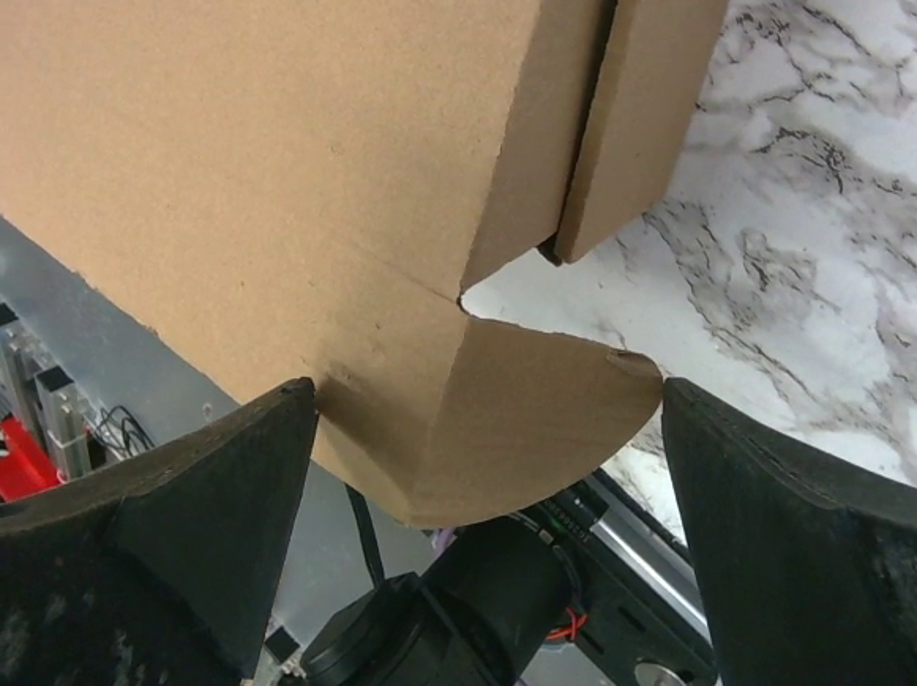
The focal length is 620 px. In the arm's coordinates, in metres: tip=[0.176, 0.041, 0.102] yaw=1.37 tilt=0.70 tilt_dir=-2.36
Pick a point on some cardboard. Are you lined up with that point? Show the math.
Cardboard: pixel (281, 137)
Going straight down, the gripper lands at: (646, 259)
Offset right in the image ~ -0.041 m
Offset up in the image ~ 0.059 m
Image right, in the arm's axes = (cos(yaw), sin(yaw)) = (cos(1.37), sin(1.37)) = (0.199, 0.980)
Image up, in the arm's axes = (-sin(yaw), cos(yaw)) = (-0.980, 0.199)
Move = offset right * image right + offset up * image up = -0.041 * (0.199, 0.980) + 0.059 * (-0.980, 0.199) = (-0.066, -0.028) m
Target = tip + move = (0.176, 0.041) + (-0.066, -0.028) = (0.110, 0.013) m
Distance to move = sqrt((-0.066)**2 + (-0.028)**2) = 0.072 m
Lined up (within 0.02 m)? 0.072 >= 0.02, so no
